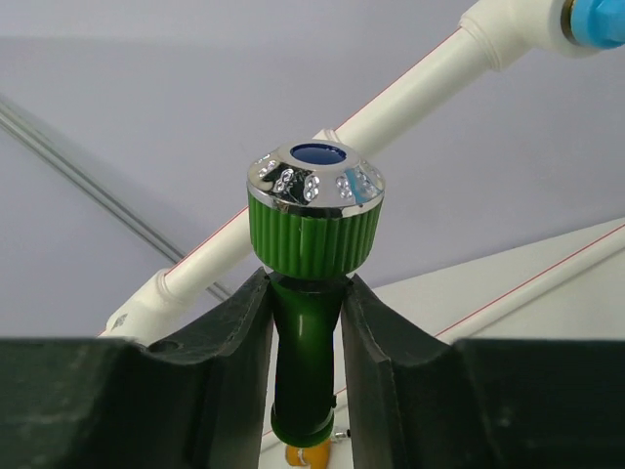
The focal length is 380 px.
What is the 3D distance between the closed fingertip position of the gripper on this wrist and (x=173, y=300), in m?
0.141

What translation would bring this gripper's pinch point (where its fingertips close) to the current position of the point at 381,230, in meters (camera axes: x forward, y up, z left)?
(0.520, 0.025, -0.121)

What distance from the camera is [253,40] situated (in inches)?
19.86

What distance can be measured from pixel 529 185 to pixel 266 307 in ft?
1.733

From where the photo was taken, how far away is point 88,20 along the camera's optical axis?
22.05 inches

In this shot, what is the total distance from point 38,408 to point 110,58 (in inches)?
27.63

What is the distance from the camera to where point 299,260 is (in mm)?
109

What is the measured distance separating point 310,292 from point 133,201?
836 mm

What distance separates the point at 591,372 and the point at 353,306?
2.95 inches

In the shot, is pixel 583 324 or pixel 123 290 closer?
pixel 583 324

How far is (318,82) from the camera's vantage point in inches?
20.30

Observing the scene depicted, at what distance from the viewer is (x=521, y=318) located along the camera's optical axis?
1.647 ft

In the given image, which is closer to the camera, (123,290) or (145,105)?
(145,105)

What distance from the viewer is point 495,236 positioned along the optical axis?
1.968 feet

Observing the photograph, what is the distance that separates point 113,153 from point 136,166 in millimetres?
49

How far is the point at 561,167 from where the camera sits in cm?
49.1

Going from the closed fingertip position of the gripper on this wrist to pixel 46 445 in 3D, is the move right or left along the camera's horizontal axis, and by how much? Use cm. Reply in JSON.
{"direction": "left", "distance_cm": 1.7}

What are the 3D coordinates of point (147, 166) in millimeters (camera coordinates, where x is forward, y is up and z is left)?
(746, 132, 325)

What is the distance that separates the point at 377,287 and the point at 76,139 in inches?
26.43

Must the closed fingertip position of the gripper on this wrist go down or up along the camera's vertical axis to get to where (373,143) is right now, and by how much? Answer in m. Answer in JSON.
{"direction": "up", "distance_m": 0.066}

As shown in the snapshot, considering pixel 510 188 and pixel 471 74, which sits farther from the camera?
pixel 510 188

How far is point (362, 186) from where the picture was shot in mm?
107

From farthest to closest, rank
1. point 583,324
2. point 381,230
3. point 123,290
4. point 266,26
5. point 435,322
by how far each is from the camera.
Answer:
point 123,290
point 381,230
point 435,322
point 266,26
point 583,324

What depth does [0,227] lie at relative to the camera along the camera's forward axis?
2.298 ft

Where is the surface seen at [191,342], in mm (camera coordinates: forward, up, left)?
(78, -22, 25)

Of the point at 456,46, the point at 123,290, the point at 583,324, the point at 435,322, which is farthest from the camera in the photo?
the point at 123,290

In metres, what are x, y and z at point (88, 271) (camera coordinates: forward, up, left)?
(0.779, -0.076, 0.463)
